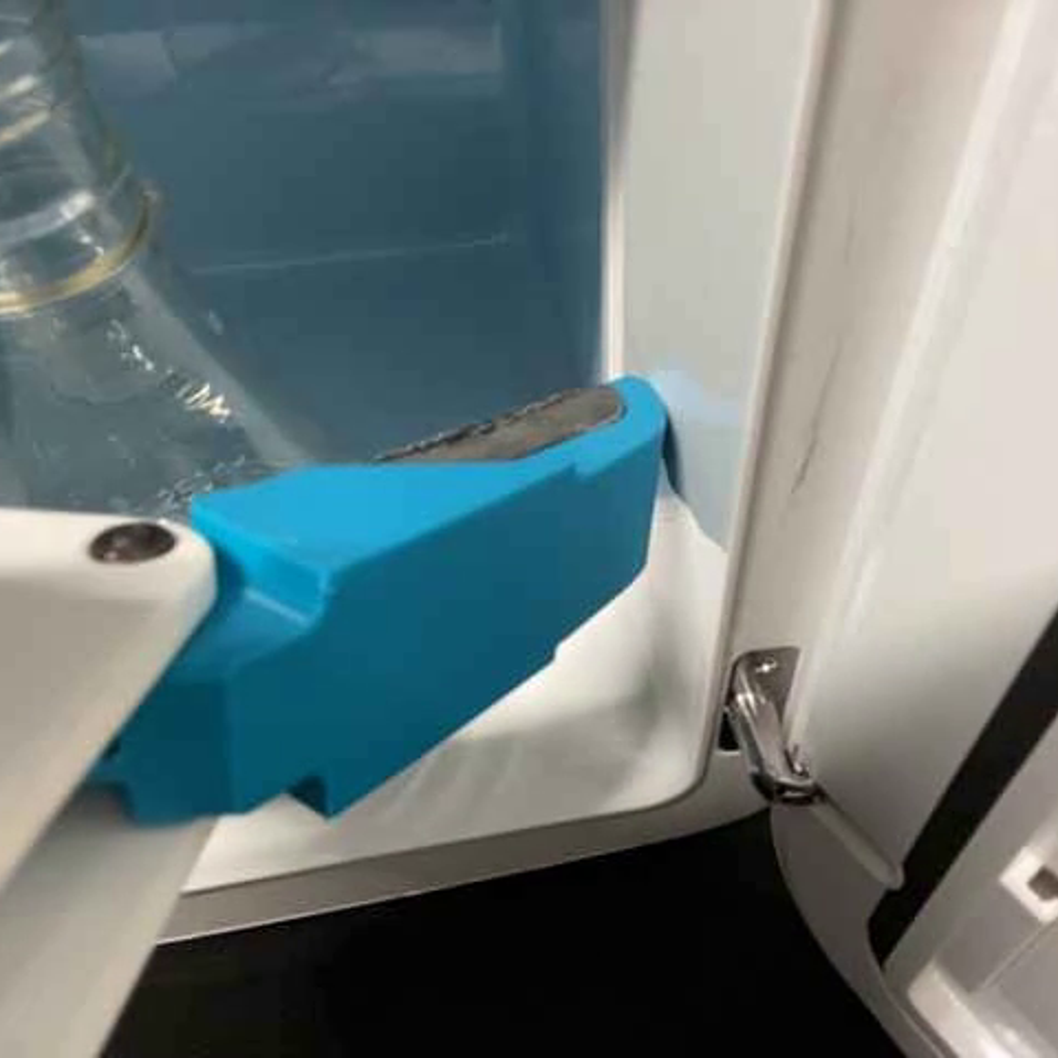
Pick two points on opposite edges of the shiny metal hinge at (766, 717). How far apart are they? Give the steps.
Actual size ~ 2.6 cm
Opposite edges: (755, 650), (782, 802)
Size in the image = sqrt((782 - 755)**2 + (802 - 650)**2) = 154 px
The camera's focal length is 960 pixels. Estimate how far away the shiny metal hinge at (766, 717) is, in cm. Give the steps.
Distance from the camera = focal length * actual size / size in the image = 960 * 2.6 / 154 = 16.2 cm
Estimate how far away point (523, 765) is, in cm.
20.4
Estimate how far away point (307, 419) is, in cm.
27.5
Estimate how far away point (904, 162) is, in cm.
9.3
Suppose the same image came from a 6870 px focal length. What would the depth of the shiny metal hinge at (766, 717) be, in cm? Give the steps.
Distance from the camera = focal length * actual size / size in the image = 6870 * 2.6 / 154 = 116.0 cm
